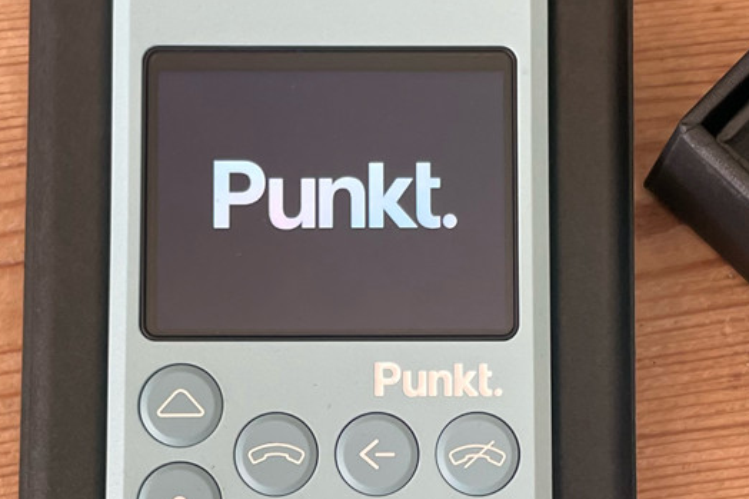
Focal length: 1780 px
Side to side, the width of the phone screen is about 4.3 cm.
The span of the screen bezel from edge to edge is 4.4 cm.
